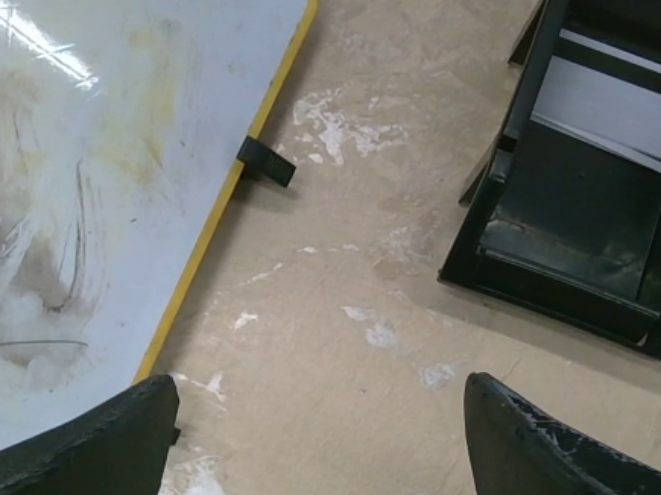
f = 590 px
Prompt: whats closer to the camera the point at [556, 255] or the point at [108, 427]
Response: point at [108, 427]

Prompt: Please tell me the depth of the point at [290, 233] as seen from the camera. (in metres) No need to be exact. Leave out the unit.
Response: 0.33

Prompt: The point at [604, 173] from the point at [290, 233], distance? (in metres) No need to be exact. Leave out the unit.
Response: 0.18

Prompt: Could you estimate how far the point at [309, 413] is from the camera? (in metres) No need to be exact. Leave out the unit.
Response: 0.31

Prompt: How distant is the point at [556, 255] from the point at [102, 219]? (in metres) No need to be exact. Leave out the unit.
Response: 0.23

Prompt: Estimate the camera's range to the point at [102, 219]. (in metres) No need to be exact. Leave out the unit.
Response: 0.28

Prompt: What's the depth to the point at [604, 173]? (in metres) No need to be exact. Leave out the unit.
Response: 0.33

